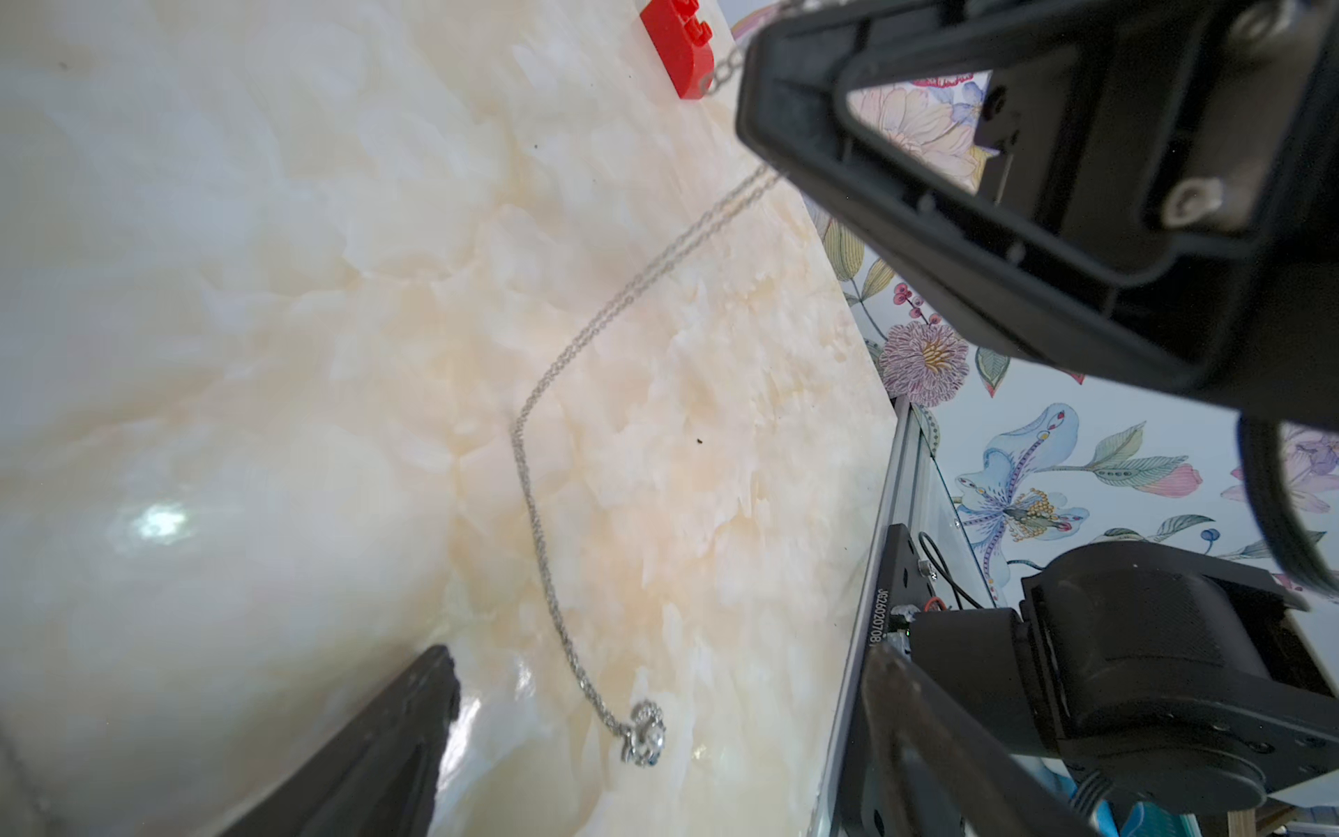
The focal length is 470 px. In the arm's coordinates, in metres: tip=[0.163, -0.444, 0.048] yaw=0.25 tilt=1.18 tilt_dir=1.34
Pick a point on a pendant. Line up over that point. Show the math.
Pendant: pixel (644, 732)
Spot straight below the gripper: (550, 673)
Offset right in the picture ≈ 0.034 m
Offset up in the picture ≈ -0.013 m
Picture right, in the arm's axes = (cos(yaw), sin(yaw)) = (cos(0.25), sin(0.25)) = (0.969, 0.247)
Picture up, in the arm's axes = (-sin(yaw), cos(yaw)) = (-0.247, 0.969)
Move = offset right × picture right + offset up × picture up = 0.034 × (0.969, 0.247) + (-0.013) × (-0.247, 0.969) = (0.036, -0.004) m
New position = tip + move = (0.163, -0.444) + (0.036, -0.004) = (0.199, -0.448) m
Length of the move = √(0.036² + (-0.004)²) = 0.036 m
Lined up already (within 0.02 m)? 0.036 ≥ 0.02, so no
